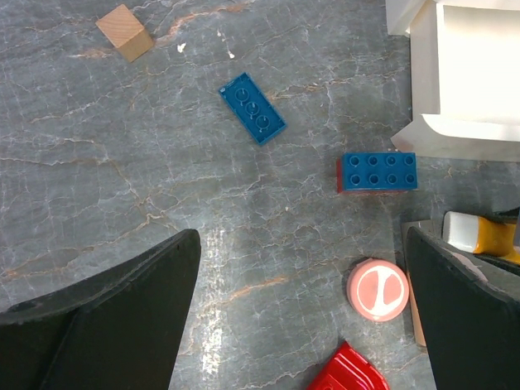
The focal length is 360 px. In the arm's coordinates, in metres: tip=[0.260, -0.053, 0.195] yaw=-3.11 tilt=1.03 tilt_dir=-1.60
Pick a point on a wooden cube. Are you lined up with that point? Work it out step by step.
Wooden cube: pixel (123, 30)
Where the gripper would land if lowered vertically: (284, 241)
Gap right in the picture: about -0.140 m
Gap up in the picture: about 0.183 m
Picture right, in the arm's axes = (cos(yaw), sin(yaw)) = (cos(-3.11), sin(-3.11)) = (-1.000, -0.032)
Picture up, in the arm's axes = (-sin(yaw), cos(yaw)) = (0.032, -1.000)
Move = gap right * picture right + gap up * picture up = -0.140 * (-1.000, -0.032) + 0.183 * (0.032, -1.000) = (0.146, -0.179) m
Target = tip + move = (0.260, -0.053) + (0.146, -0.179) = (0.406, -0.232) m
Distance to move = sqrt(0.146^2 + (-0.179)^2) = 0.231 m
Lined up (within 0.02 m)? 0.231 >= 0.02, so no
